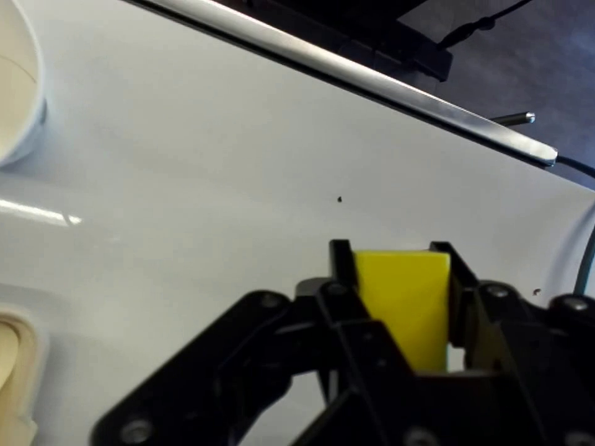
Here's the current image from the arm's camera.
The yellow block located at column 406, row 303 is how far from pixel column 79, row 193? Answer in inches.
It comes to 8.4 in.

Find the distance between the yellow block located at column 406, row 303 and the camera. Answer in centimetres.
14.0 cm from the camera.

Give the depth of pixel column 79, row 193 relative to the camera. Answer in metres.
Estimated at 0.271 m.

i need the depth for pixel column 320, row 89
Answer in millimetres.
It's 316 mm away.

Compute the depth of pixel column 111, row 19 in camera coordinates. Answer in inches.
10.6 in from the camera.

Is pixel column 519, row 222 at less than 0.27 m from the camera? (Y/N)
N.

